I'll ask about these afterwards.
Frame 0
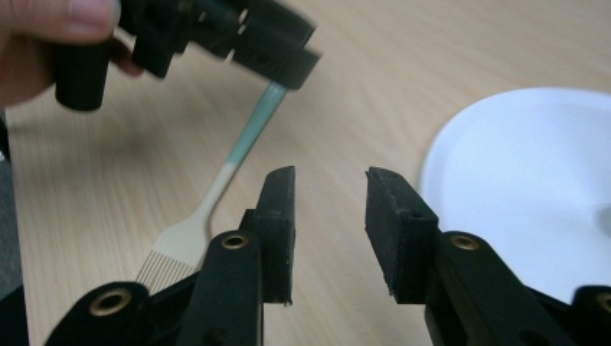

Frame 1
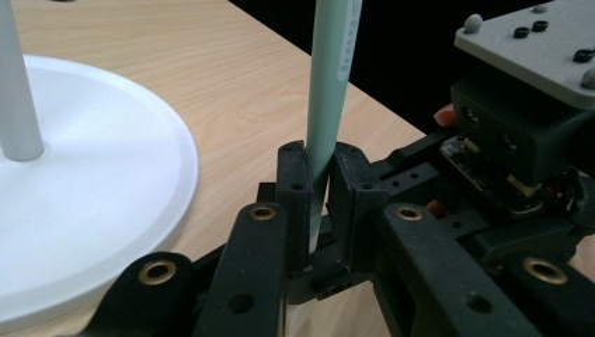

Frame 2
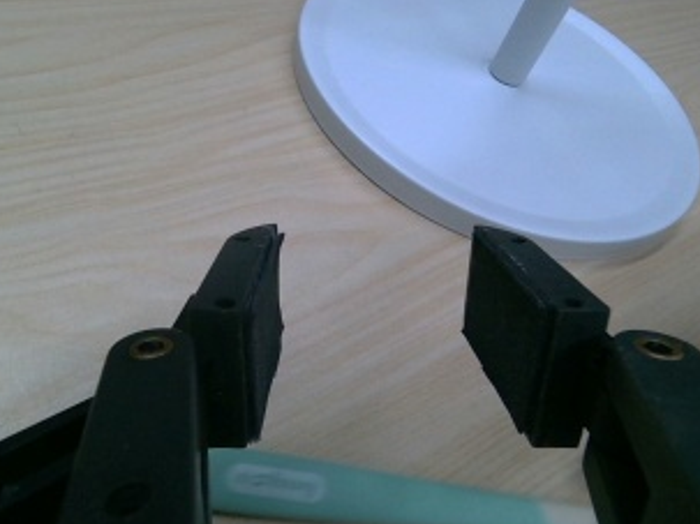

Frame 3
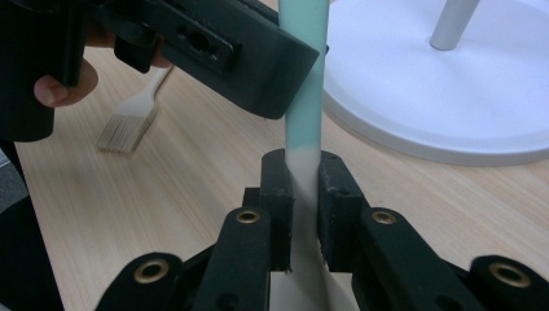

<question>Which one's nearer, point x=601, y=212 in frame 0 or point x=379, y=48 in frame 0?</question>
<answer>Point x=601, y=212 in frame 0</answer>
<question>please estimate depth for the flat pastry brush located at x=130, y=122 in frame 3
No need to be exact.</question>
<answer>21 cm</answer>
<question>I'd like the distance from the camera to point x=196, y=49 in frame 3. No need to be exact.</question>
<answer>6 cm</answer>
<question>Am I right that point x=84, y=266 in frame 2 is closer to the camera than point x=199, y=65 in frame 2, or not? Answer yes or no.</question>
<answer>Yes</answer>
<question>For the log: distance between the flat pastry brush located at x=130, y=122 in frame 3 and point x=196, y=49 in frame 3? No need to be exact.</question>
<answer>17 cm</answer>
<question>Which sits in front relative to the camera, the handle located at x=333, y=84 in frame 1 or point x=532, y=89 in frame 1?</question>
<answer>The handle located at x=333, y=84 in frame 1</answer>
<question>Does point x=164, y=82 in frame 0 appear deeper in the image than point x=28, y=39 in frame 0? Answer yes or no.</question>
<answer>Yes</answer>
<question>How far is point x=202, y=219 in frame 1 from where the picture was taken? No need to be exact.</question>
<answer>21 cm</answer>
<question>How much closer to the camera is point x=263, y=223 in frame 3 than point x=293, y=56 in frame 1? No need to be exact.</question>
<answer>39 cm</answer>
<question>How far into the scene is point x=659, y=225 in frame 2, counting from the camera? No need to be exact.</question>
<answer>21 cm</answer>
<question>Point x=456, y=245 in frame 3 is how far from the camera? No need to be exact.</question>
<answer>14 cm</answer>
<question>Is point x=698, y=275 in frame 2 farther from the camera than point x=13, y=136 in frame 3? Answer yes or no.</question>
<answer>Yes</answer>
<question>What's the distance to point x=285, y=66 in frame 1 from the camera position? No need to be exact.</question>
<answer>42 cm</answer>
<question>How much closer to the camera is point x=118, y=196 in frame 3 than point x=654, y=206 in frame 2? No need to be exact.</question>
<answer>4 cm</answer>
